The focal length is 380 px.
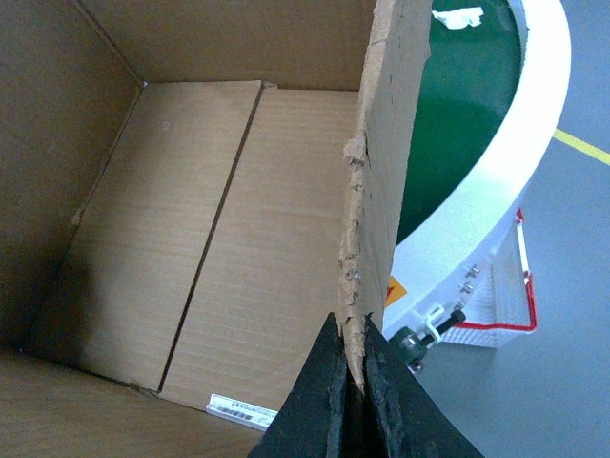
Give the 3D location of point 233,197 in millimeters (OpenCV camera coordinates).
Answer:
(-68, -34, 333)

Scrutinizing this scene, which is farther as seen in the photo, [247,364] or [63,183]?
[63,183]

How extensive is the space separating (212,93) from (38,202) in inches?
7.26

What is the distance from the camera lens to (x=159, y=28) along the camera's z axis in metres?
0.335

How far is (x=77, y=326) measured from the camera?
0.311 metres

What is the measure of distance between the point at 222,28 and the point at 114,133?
157mm

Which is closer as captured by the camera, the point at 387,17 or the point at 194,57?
the point at 387,17

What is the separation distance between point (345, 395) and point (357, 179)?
0.154 feet

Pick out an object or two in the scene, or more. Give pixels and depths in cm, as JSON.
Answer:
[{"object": "white barcode label", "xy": [239, 410], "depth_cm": 26.0}]

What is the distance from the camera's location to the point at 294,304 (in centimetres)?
28.4

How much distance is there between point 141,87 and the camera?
40.8 centimetres

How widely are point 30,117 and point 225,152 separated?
15.5cm

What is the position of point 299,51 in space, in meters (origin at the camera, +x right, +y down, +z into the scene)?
(-0.011, -0.158, 0.324)

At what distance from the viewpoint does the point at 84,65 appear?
34.3 centimetres

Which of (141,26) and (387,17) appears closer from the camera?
(387,17)

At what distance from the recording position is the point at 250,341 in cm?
27.9

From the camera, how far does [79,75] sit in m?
0.341

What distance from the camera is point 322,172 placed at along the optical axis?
32.7 centimetres
